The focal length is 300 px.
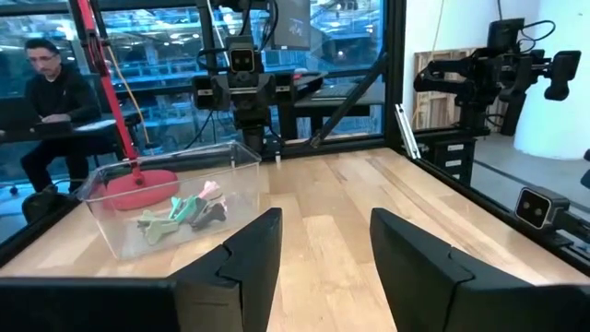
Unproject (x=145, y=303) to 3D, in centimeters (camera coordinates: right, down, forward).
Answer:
(-1.8, 1.6, 3.5)

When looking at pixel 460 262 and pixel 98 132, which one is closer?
pixel 460 262

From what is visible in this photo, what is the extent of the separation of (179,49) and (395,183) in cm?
313.4

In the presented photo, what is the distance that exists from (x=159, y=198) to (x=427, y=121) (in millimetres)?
3636

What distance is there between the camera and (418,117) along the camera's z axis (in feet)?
11.519

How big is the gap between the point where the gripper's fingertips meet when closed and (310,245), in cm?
31.4

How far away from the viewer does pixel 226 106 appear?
1.793 ft

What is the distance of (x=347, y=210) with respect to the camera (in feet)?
1.628

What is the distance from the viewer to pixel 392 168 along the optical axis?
0.657 metres

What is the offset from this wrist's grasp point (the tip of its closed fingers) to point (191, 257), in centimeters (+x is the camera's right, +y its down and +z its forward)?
(-15.4, 10.1, 29.2)

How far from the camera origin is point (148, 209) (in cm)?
39.6

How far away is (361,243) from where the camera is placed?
0.408 meters

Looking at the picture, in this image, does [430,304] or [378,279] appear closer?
[430,304]

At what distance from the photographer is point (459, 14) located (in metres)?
3.196

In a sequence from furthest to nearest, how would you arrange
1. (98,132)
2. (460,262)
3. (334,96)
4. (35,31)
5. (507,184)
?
1. (35,31)
2. (507,184)
3. (98,132)
4. (334,96)
5. (460,262)

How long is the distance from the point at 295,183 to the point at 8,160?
2730 millimetres

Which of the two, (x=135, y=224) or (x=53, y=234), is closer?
(x=135, y=224)

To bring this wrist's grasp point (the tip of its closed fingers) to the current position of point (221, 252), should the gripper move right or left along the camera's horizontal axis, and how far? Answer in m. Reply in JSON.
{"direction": "left", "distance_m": 0.028}

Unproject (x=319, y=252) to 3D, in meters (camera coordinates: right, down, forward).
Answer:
(0.029, 0.110, 0.396)

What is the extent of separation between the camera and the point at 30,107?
73.90 inches

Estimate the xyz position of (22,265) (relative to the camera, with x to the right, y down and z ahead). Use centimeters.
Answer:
(-38.1, 13.3, 40.9)

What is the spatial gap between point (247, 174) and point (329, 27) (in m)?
3.296

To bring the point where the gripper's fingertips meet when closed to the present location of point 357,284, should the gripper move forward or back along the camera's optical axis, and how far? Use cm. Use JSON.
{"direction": "forward", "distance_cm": 22.5}

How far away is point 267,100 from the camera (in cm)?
56.0

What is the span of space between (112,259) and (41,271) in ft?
0.288

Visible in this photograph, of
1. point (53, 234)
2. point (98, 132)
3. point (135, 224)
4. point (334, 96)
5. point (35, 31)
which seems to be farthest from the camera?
point (35, 31)

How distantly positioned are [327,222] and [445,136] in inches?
20.70
